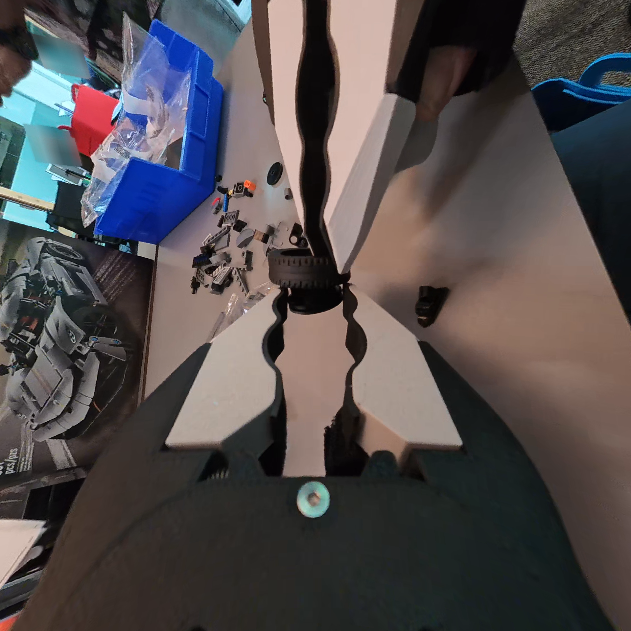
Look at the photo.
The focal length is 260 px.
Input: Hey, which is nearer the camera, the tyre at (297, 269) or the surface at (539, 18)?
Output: the tyre at (297, 269)
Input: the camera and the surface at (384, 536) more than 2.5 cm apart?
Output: yes
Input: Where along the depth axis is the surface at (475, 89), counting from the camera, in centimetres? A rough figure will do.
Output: 12 cm
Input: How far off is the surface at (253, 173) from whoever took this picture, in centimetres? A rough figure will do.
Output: 31 cm
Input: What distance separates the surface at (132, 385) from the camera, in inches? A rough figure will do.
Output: 19 in
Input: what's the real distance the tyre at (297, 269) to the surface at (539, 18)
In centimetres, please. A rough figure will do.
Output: 138 cm
